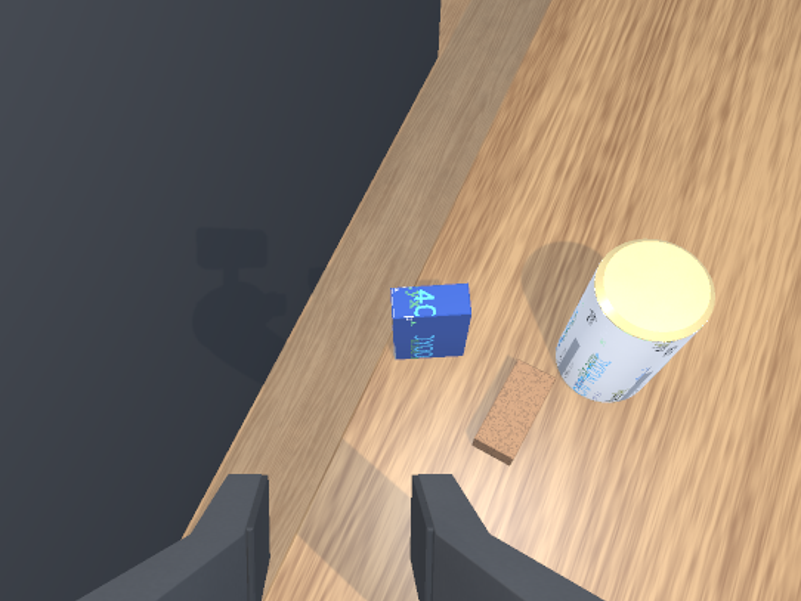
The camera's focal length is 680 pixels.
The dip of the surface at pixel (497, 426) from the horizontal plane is 0°.
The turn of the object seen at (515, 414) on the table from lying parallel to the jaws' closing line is 58°.
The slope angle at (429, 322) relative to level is 88°.
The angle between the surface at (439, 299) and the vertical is 90°.
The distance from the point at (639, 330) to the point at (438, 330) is 13.1 cm.
